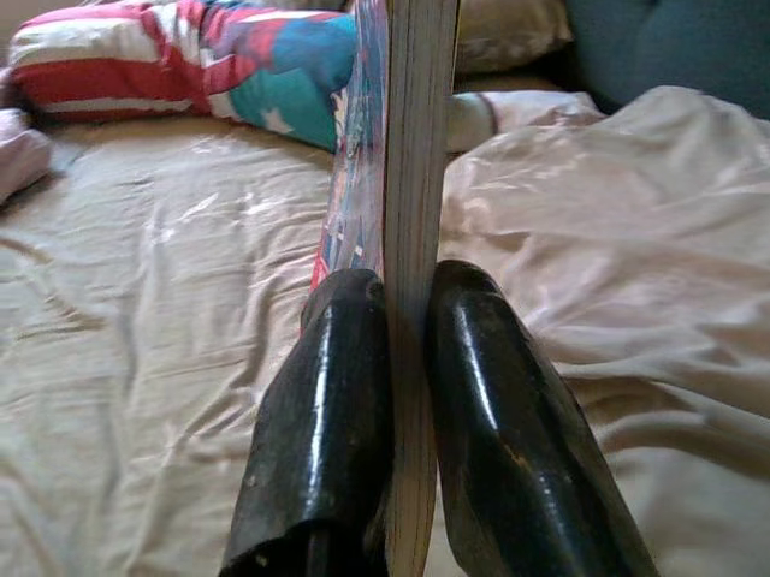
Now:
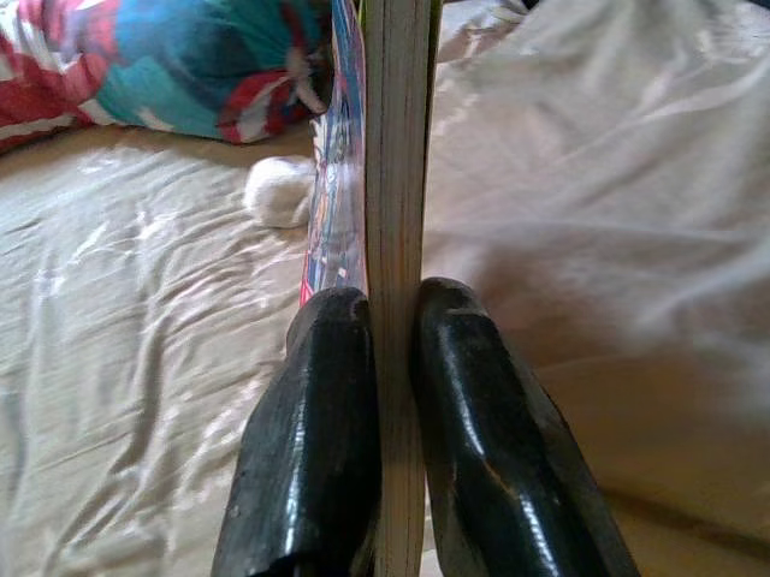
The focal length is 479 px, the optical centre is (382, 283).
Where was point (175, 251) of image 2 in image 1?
[283, 229]
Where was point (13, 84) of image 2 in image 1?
[154, 65]
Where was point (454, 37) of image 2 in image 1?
[545, 115]
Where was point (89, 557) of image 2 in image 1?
[216, 446]
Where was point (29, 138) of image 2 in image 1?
[141, 114]
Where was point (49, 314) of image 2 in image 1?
[161, 256]
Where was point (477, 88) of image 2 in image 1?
[587, 149]
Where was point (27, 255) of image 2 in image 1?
[138, 206]
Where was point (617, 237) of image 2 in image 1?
[706, 261]
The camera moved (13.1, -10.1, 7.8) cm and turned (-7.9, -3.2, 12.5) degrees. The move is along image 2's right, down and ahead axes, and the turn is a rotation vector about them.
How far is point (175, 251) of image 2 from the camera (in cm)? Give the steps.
Same point in image 1: (283, 229)
Lens distortion: small
Corrected for the turn = (283, 229) rotated by (7.9, 3.2, -12.5) degrees = (292, 182)
Shift in x = 292 - 175 = 117 px
Pixels from centre = 292 - 382 = -90 px
Depth = (focal length × move right - pixels from centre × move ahead) / shift = (479 × 13.1 - (-90) × 7.8) / 117 = (6274.9 - (-702)) / 117 = 6976.9 / 117 = 59.6 cm
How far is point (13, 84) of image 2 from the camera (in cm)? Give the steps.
Same point in image 1: (154, 65)
Lens distortion: small
Corrected for the turn = (154, 65) rotated by (7.9, 3.2, -12.5) degrees = (122, 43)
Shift in x = 122 - 13 = 109 px
Pixels from centre = 122 - 382 = -260 px
Depth = (focal length × move right - pixels from centre × move ahead) / shift = (479 × 13.1 - (-260) × 7.8) / 109 = (6274.9 - (-2028)) / 109 = 8302.9 / 109 = 76.2 cm
